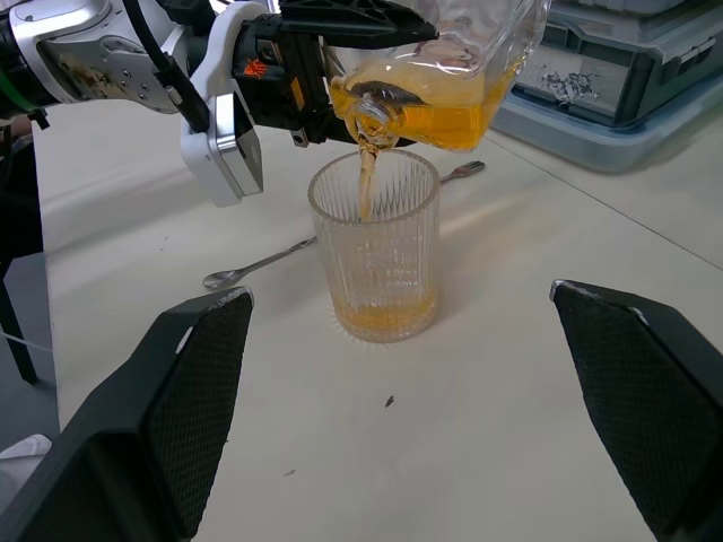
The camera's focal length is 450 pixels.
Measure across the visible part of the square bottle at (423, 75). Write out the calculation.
True span: about 8.8 cm
Edges: (338, 75), (516, 75)
Span in the image = 516 - 338 = 178 px
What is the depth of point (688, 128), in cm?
40.1
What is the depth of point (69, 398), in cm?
26.0
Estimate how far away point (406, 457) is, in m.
0.22
